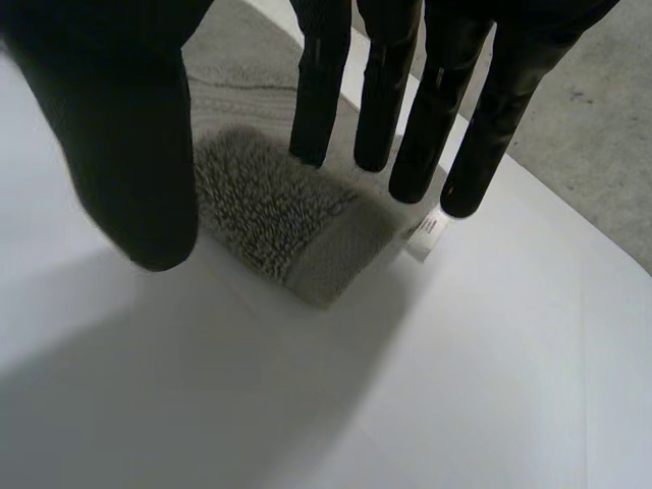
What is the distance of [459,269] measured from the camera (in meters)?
0.311

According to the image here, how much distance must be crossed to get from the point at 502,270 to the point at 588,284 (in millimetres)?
129

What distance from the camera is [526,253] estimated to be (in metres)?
0.379

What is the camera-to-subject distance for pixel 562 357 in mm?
294

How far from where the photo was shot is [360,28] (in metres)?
0.617

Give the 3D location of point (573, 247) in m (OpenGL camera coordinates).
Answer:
(0.289, -0.007, -0.459)

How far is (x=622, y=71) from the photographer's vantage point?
0.483 meters

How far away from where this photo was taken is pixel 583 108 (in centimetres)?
51.5

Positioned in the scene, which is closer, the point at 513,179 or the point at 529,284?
the point at 529,284

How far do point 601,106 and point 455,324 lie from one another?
42.3cm

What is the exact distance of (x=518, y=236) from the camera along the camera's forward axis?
400mm

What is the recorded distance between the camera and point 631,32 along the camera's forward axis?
468mm

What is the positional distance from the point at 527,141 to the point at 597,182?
0.106 metres

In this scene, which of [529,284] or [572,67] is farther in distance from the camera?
[572,67]

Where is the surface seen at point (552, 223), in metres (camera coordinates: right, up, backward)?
(0.274, 0.021, -0.475)

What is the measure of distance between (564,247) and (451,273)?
22.5 cm

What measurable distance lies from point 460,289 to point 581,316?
0.134m

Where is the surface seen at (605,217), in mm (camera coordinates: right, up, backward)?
(384, 32, -539)

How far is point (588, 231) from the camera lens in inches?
20.37

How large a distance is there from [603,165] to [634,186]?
45 millimetres
